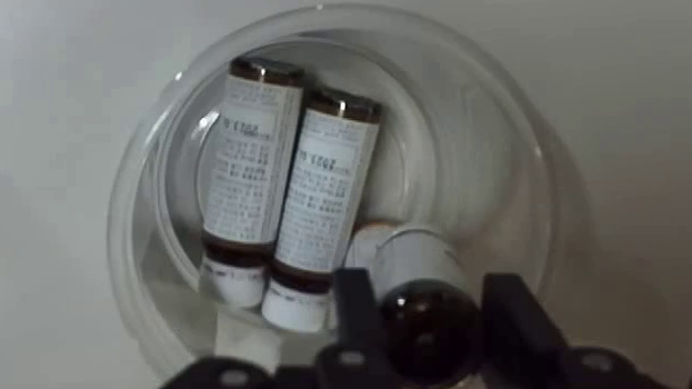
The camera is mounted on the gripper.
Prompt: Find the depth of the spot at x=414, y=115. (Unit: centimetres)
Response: Somewhere near 27.6cm.

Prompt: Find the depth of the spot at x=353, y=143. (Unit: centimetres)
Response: Somewhere near 25.8cm.

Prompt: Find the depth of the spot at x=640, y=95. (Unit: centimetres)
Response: Somewhere near 30.1cm.

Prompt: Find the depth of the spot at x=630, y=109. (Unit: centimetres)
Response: Somewhere near 30.2cm.

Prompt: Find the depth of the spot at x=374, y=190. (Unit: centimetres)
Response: Somewhere near 27.8cm.

